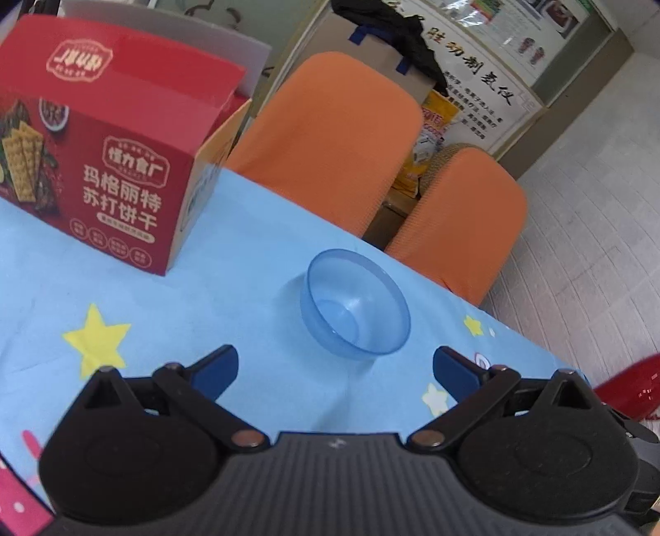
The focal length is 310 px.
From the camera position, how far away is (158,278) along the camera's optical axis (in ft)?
0.640

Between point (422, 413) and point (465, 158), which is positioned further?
point (465, 158)

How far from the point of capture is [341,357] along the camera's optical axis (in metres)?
0.244

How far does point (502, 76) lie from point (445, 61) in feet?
0.751

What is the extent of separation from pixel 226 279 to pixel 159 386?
161mm

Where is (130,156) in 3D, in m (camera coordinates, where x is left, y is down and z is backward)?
(0.113, -0.063, -0.127)

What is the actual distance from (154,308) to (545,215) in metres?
1.165

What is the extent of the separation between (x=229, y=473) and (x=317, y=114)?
71.0 cm

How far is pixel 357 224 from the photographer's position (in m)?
0.727

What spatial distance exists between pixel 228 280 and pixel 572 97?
1388mm

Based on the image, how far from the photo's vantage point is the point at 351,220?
28.58 inches

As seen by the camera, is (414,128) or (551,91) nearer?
(414,128)

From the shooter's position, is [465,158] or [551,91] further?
[551,91]

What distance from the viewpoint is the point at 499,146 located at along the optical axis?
3.507 ft

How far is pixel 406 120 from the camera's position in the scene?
633 millimetres

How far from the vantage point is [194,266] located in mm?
219

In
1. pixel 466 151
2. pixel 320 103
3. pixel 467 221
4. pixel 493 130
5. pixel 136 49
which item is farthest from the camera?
pixel 493 130

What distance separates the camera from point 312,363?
22.6cm

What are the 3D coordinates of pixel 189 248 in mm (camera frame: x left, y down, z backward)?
(122, -21, -226)

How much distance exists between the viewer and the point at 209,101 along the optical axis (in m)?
0.131

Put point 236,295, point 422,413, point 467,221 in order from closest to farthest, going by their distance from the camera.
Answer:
point 236,295
point 422,413
point 467,221

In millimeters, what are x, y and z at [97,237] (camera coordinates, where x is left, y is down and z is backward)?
(171, -26, -165)

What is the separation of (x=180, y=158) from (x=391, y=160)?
0.599 meters
